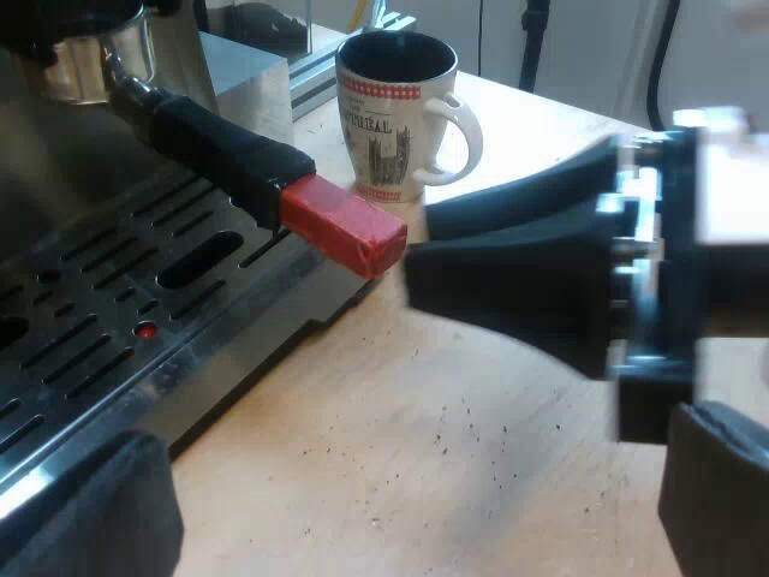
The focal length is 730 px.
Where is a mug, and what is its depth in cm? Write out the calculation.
Location: (410, 120)
Edge pixels: (387, 32), (425, 184)
Apparent size = √((425 - 387)² + (184 - 32)²) = 157 px
True size ≈ 10.8 cm
Distance = focal length · true size / apparent size = 730 · 10.8 / 157 = 50.2 cm
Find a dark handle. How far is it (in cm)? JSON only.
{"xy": [249, 165], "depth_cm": 28.6}
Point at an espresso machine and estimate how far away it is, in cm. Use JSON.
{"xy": [150, 301], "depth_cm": 36.9}
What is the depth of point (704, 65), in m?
1.138
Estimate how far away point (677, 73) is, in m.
1.173
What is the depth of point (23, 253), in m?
0.391
